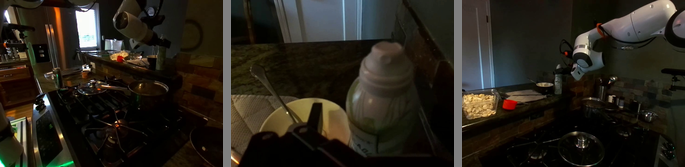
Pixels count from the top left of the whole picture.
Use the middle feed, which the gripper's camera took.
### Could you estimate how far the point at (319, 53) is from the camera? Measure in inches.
The point at (319, 53) lies at roughly 20 inches from the camera.

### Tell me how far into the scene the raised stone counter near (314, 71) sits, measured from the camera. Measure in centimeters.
The estimated depth of the raised stone counter near (314, 71) from the camera is 44 centimeters.

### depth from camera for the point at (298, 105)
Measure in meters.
Along the camera's viewing axis, the point at (298, 105) is 0.28 meters out.

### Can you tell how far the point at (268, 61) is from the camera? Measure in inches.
The point at (268, 61) sits 19 inches from the camera.

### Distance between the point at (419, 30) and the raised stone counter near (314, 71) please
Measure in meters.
The 3D distance between the point at (419, 30) and the raised stone counter near (314, 71) comes to 0.22 meters.

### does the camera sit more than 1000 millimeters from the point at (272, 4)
Yes

